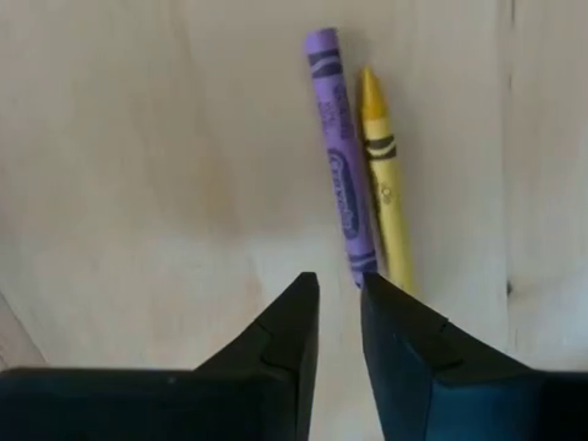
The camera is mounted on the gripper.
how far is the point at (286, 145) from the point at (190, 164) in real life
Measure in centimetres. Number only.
2.7
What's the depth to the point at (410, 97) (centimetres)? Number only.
11.4
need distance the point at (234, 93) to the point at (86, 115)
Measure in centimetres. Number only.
3.9
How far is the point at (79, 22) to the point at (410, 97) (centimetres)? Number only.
8.9
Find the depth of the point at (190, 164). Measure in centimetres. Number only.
11.2
